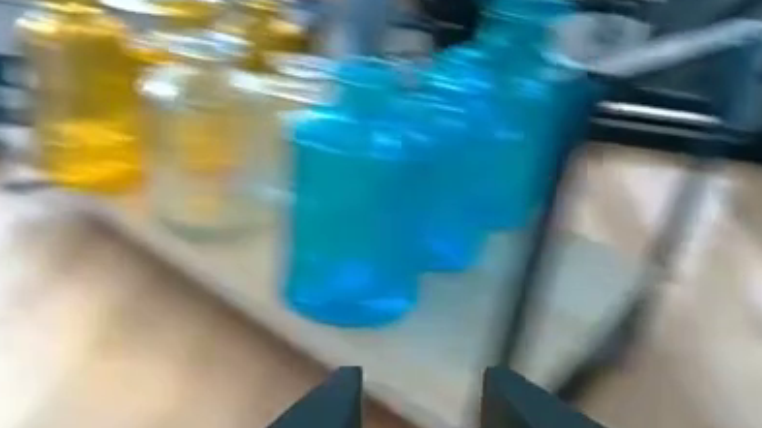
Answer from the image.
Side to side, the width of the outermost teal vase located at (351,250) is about 5.0 cm.
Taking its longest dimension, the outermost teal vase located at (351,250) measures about 11.5 cm.
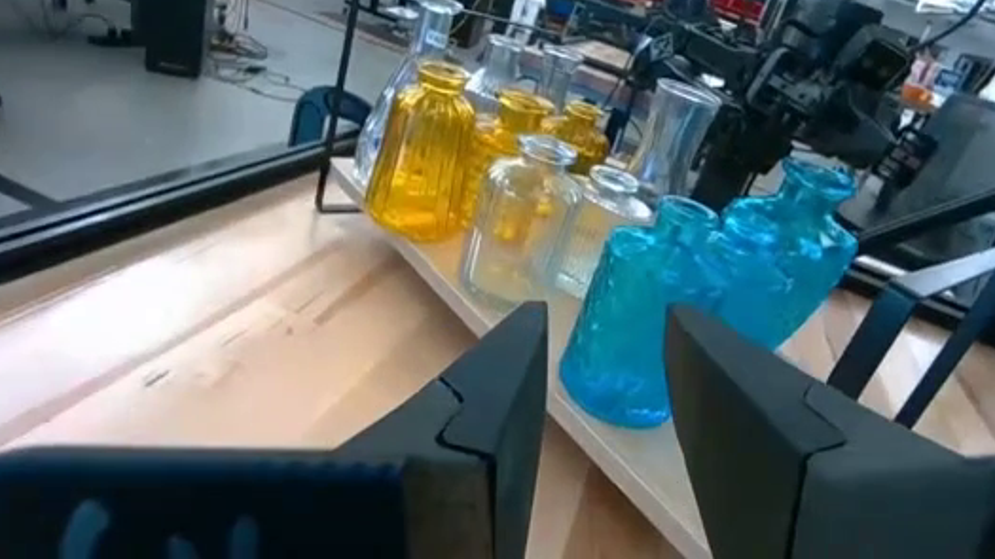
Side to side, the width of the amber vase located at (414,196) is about 5.3 cm.
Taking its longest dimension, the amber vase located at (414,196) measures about 11.5 cm.
